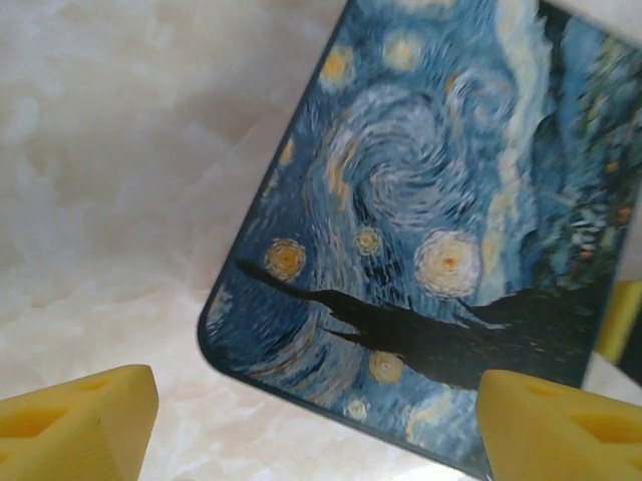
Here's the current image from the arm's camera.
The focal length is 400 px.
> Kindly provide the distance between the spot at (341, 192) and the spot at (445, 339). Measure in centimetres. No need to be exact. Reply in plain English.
Measured in 3D, the distance from the spot at (341, 192) to the spot at (445, 339) is 6 centimetres.
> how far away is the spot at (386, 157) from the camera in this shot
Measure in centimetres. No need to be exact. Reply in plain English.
From where the picture was taken, the spot at (386, 157) is about 13 centimetres away.
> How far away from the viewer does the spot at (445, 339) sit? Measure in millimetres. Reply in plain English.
The distance between the lens and the spot at (445, 339) is 130 millimetres.
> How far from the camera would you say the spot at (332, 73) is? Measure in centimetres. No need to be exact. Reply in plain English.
Seen from the camera, the spot at (332, 73) lies at a depth of 14 centimetres.
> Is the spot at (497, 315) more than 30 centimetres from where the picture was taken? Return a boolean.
False
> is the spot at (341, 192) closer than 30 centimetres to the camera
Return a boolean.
True
